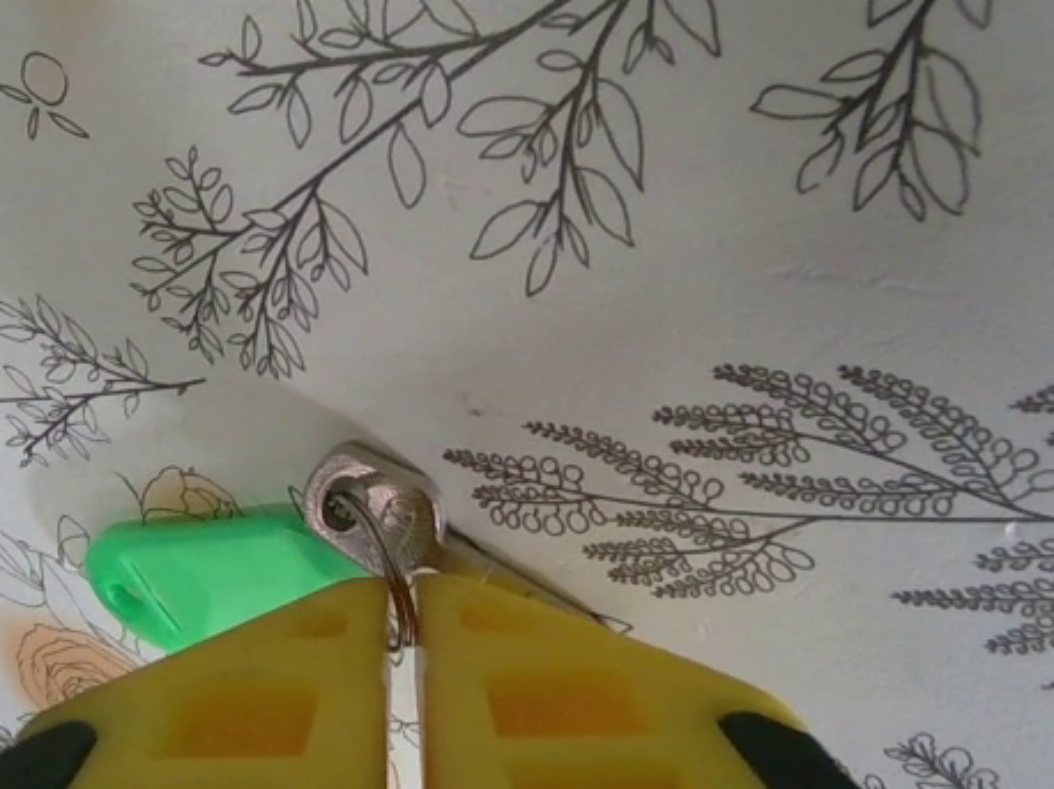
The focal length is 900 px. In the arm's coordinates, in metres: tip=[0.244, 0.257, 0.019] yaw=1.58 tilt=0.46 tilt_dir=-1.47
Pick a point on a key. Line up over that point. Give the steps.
Key: at (217, 571)
Where the gripper would land: (434, 569)
Offset right in the picture ~ -0.028 m
Offset up in the picture ~ -0.009 m
Picture right, in the arm's axes = (cos(yaw), sin(yaw)) = (cos(1.58), sin(1.58)) = (-0.009, 1.000)
Picture up, in the arm's axes = (-sin(yaw), cos(yaw)) = (-1.000, -0.009)
Move = offset right * picture right + offset up * picture up = -0.028 * (-0.009, 1.000) + (-0.009) * (-1.000, -0.009) = (0.009, -0.028) m
Target = tip + move = (0.244, 0.257) + (0.009, -0.028) = (0.253, 0.229) m
Distance to move = sqrt(0.009**2 + (-0.028)**2) = 0.029 m
Lined up before the move (within 0.02 m)? 0.029 >= 0.02, so no
